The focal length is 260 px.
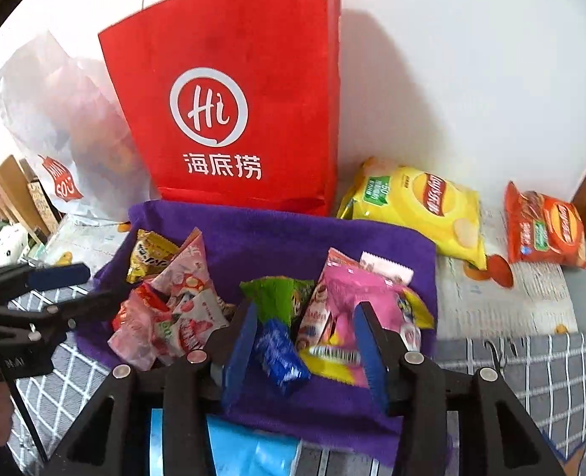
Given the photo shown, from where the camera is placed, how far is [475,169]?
301 mm

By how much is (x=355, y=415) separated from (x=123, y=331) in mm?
210

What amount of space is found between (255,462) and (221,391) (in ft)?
0.340

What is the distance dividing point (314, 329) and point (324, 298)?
30mm

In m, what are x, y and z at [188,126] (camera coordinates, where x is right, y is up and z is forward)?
(-0.106, 0.111, 0.230)

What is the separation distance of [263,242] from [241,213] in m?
0.040

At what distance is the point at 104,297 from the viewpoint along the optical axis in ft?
0.662

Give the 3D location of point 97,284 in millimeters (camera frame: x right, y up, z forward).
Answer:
(-214, -49, 223)

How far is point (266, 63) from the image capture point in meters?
0.167

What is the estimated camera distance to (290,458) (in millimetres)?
117

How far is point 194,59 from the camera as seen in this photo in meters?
0.171

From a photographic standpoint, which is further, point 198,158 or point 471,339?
point 198,158

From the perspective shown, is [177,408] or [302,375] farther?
[302,375]

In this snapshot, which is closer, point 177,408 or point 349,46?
point 177,408

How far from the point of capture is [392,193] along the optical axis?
0.908 ft

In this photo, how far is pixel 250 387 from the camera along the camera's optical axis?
19.3 centimetres

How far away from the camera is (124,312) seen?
8.24 inches
